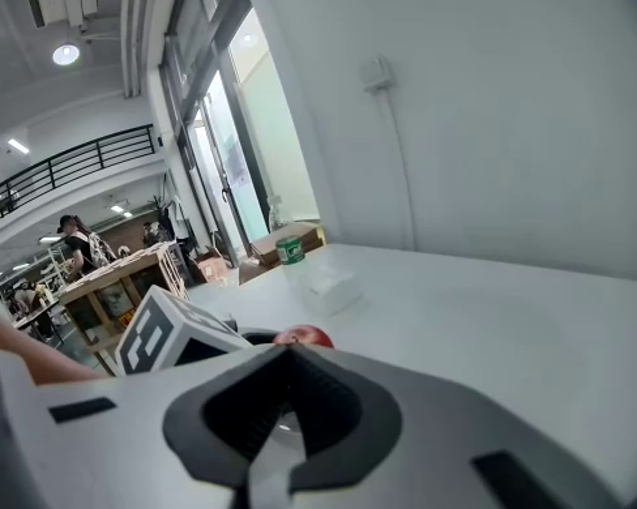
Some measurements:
### What's the depth to the apple? Measure in meters. Reply in plain English.
Roughly 0.21 metres.

